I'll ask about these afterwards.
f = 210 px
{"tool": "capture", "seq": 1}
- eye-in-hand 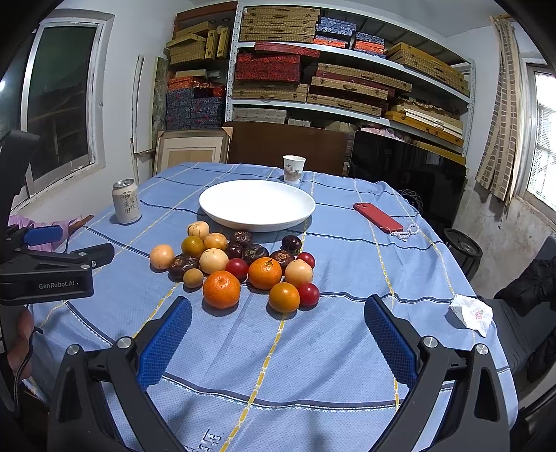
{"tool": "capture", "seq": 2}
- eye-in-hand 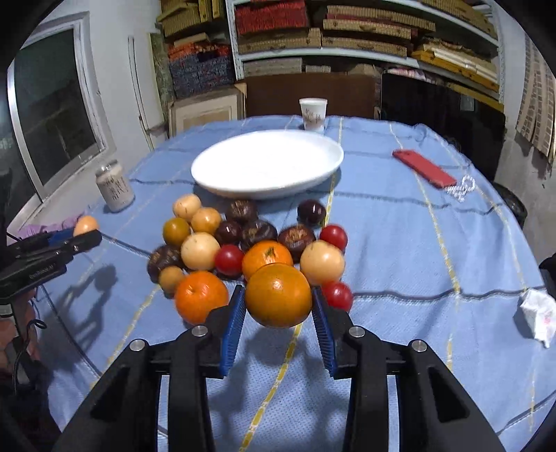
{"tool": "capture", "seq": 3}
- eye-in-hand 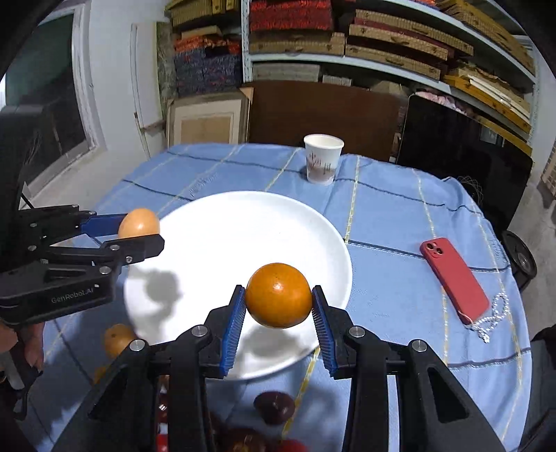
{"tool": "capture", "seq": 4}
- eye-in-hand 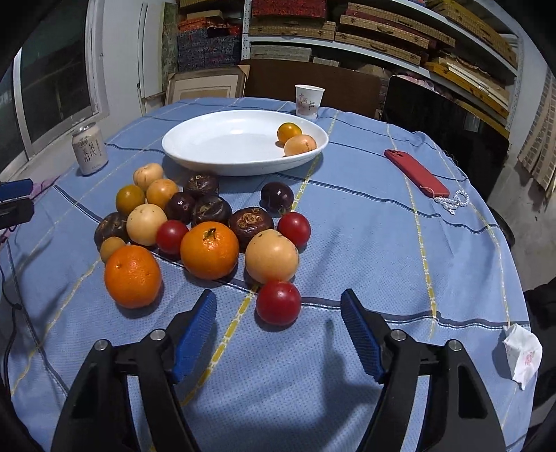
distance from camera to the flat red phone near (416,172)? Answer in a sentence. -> It's roughly 32 centimetres from the lens.
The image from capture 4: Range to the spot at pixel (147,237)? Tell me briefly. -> Looks like 17 centimetres.
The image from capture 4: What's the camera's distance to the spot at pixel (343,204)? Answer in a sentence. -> The camera is 24 centimetres from the spot at pixel (343,204).
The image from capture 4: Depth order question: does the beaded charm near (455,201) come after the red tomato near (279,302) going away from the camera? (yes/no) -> yes
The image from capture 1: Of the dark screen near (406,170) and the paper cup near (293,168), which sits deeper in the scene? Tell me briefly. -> The dark screen.
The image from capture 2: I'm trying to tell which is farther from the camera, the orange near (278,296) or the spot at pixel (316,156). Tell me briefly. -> Looks like the spot at pixel (316,156).
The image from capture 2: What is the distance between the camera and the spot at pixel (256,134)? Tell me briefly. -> Approximately 43 centimetres.
